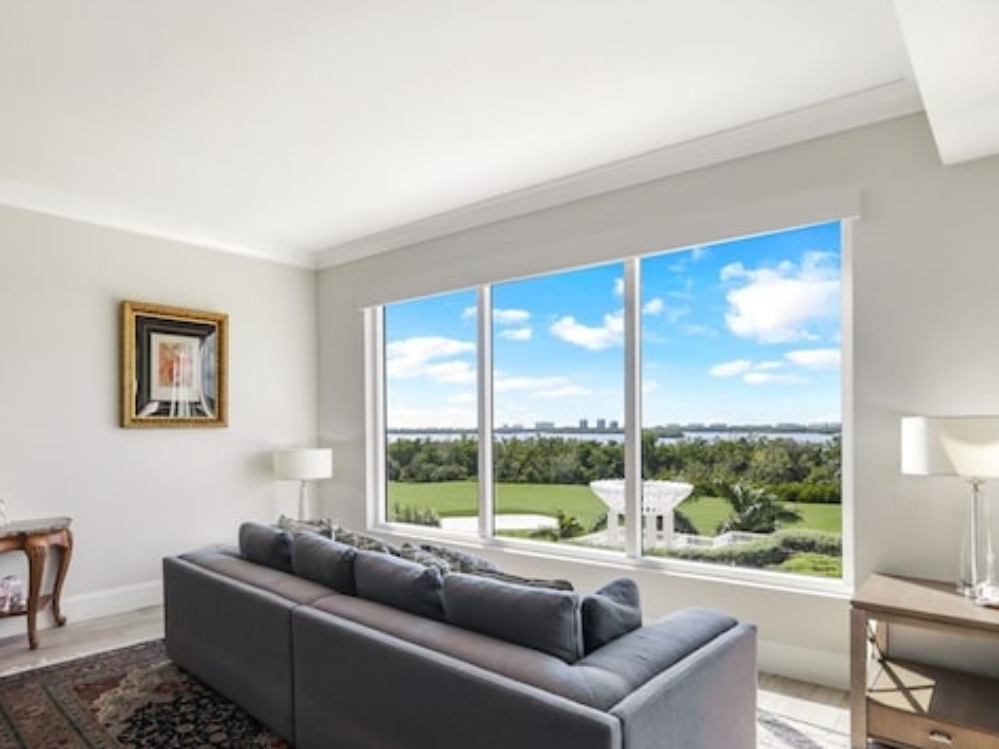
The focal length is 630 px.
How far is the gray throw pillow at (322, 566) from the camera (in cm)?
261.5
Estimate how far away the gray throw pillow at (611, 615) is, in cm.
191.0
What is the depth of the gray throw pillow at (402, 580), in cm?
228.3
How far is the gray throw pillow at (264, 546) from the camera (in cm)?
296.7
